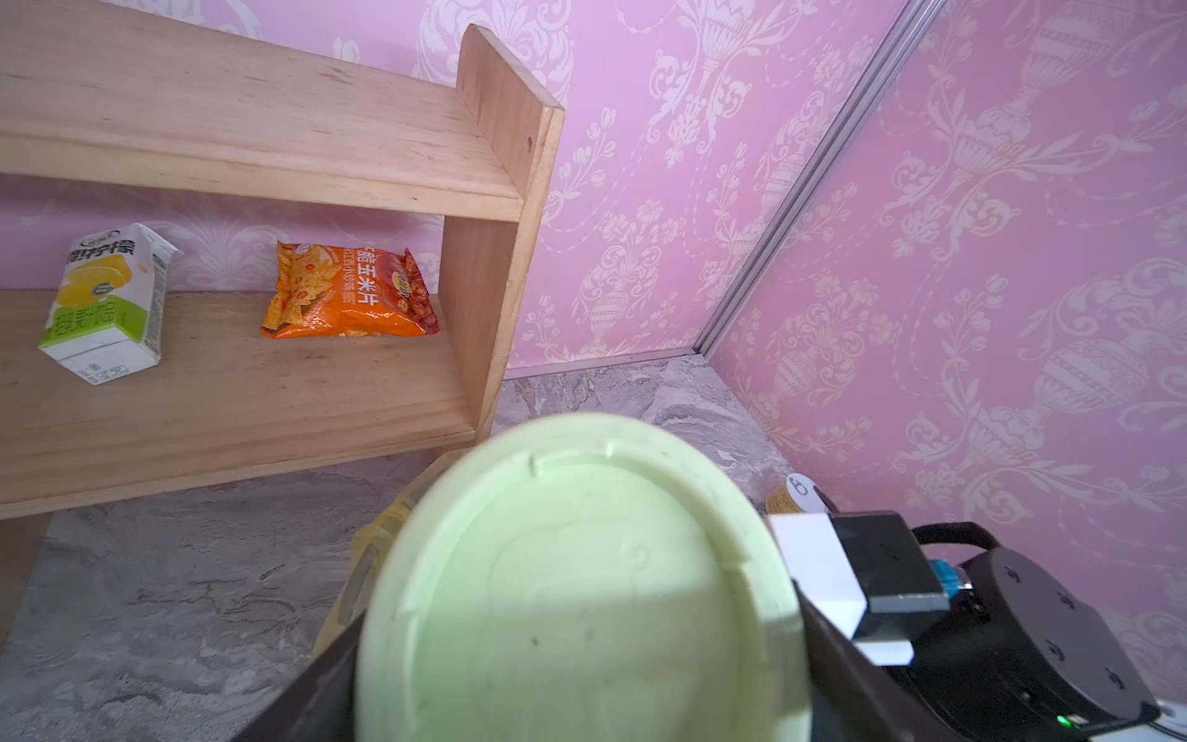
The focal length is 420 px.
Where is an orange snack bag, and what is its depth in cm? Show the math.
Pixel: (350, 292)
Opposite edges: (350, 248), (350, 337)
Apparent size = 337 − 248 = 89 px
True size ≈ 8.8 cm
Depth = focal length × true size ÷ apparent size = 420 × 8.8 ÷ 89 = 41.5 cm
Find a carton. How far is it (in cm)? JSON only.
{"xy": [103, 301], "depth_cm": 30.2}
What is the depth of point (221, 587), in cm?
42.7
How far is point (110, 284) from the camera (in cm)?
31.2
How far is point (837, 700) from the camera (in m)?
0.070
